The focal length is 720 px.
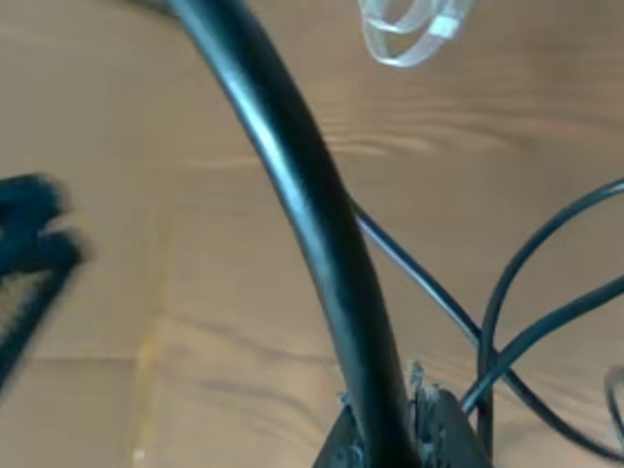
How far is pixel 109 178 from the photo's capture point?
95.4cm

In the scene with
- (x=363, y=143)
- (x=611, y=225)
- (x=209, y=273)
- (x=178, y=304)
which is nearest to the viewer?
(x=611, y=225)

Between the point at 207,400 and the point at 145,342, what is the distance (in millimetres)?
183

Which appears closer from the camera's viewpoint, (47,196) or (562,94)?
(47,196)

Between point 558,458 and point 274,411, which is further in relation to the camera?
point 274,411

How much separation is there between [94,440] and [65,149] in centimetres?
37.2

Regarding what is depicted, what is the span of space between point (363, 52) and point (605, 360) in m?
0.37

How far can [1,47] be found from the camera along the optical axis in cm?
87.2

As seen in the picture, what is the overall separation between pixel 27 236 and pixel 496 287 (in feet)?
1.10

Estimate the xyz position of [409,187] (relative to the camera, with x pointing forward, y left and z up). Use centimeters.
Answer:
(59.4, -8.2, 3.9)

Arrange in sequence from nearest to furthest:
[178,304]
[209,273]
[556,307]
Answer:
1. [556,307]
2. [209,273]
3. [178,304]

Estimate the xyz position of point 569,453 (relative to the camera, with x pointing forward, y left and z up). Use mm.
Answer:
(445, -162, -138)

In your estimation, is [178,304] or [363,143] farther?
[178,304]

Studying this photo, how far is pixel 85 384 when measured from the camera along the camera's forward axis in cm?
95.4

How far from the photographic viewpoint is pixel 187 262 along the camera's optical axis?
3.048 ft

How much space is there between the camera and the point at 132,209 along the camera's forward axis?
0.97 m

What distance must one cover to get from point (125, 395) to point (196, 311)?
180 mm

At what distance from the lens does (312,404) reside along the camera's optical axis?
2.227 ft

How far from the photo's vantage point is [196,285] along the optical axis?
2.965ft

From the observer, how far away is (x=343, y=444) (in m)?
0.08

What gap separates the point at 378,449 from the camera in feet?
0.25

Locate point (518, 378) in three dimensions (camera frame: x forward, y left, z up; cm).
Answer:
(48.3, -14.1, -9.8)
